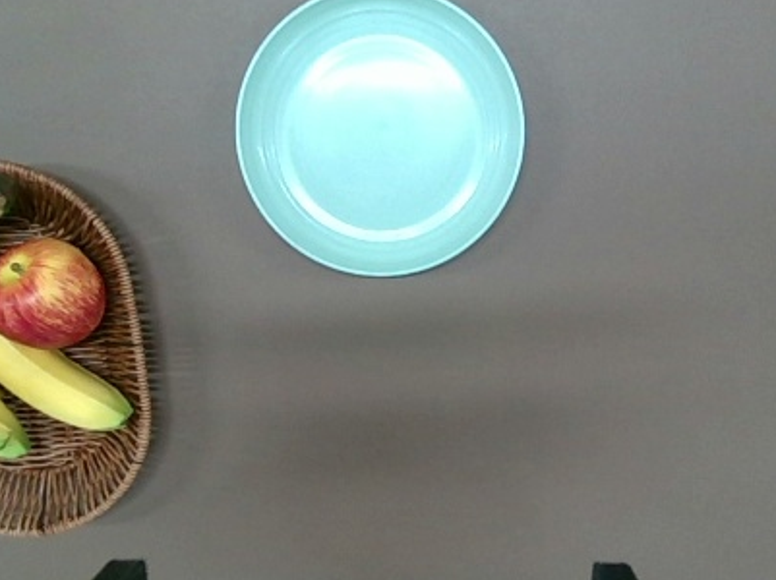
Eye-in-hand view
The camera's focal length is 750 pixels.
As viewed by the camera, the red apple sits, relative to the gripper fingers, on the left.
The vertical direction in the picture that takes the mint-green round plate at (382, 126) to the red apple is down.
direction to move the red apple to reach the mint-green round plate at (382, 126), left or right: right
